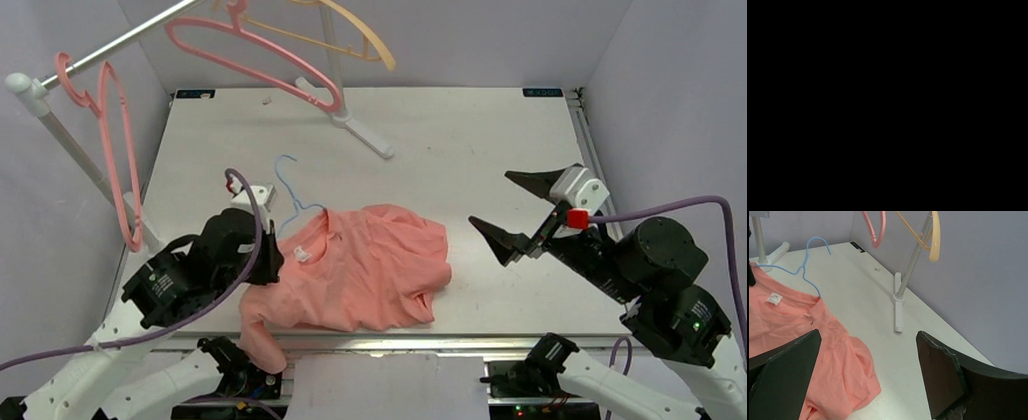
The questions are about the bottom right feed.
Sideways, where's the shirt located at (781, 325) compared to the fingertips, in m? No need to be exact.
0.22 to the left
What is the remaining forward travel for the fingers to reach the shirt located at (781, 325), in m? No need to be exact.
0.17
